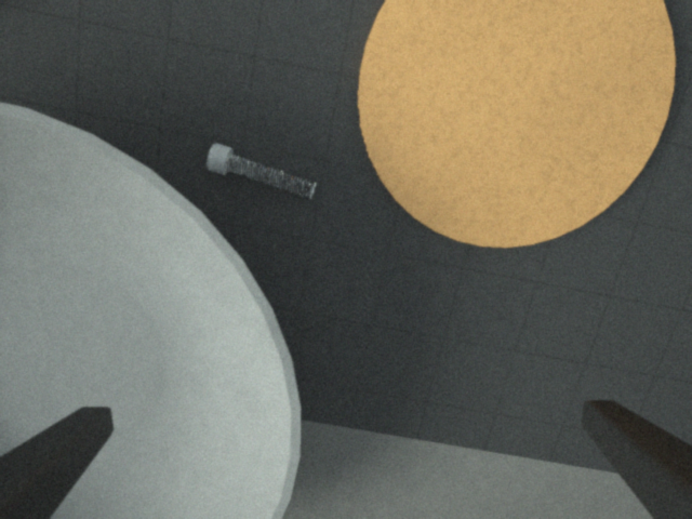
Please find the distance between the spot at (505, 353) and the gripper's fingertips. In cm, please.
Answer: 9.7 centimeters
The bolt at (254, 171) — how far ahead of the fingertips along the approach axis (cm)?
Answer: 6.3 centimeters
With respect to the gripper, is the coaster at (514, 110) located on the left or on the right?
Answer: right
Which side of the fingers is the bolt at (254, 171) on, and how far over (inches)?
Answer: 1.2 inches left
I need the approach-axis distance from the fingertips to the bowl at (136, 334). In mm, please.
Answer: 68 millimeters
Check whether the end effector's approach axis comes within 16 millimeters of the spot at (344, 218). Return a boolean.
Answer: false
